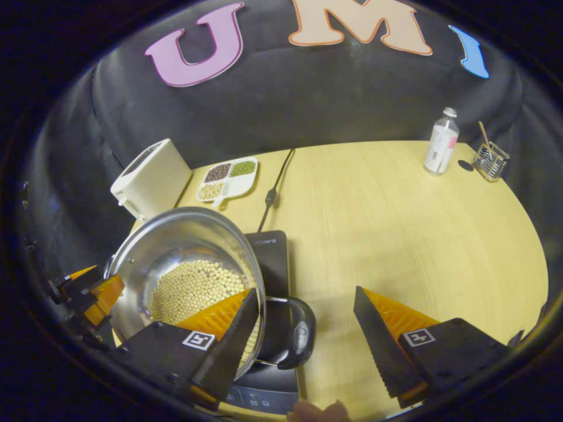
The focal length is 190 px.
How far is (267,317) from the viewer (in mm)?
185

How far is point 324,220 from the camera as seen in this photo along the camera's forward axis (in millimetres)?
333

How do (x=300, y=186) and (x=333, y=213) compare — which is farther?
(x=300, y=186)

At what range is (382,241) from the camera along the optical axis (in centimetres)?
27.3

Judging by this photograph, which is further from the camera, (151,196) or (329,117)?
(329,117)

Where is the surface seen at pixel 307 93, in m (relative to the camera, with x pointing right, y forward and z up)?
(0.052, 0.368, 0.323)

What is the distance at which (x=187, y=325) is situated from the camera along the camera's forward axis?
0.085 meters

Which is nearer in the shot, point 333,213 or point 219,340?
point 219,340

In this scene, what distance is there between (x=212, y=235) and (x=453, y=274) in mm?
368

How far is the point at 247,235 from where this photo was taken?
0.270m

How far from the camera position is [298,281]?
0.265 m

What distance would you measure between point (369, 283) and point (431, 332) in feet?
0.641

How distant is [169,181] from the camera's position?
0.423 m

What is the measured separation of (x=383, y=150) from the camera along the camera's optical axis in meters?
0.437

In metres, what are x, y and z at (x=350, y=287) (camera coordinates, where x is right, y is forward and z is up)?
(0.097, 0.238, -0.126)

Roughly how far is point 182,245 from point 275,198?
20.2 cm

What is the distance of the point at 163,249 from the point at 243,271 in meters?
0.138

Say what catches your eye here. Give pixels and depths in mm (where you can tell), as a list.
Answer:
- clear bottle (441, 142)
- table (398, 223): 287 mm
- small wire basket (491, 159)
- induction cooktop (272, 264): 233 mm
- black power cord (272, 191)
